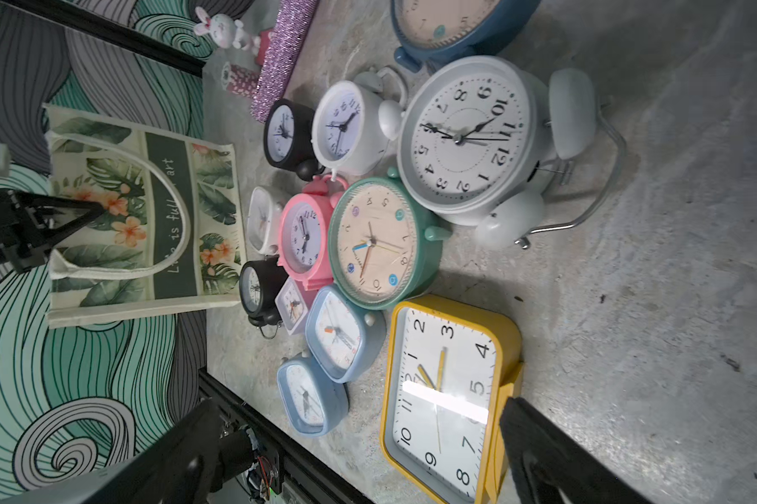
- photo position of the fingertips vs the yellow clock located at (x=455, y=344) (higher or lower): lower
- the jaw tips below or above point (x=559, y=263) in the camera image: below
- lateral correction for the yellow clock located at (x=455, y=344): right
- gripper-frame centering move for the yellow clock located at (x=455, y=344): right by 8.1 cm, down by 8.2 cm
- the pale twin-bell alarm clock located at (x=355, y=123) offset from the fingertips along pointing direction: 26.7 cm
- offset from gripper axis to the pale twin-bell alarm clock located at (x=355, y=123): left by 0.3 cm, up by 6.6 cm
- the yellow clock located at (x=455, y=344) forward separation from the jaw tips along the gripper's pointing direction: 11.9 cm
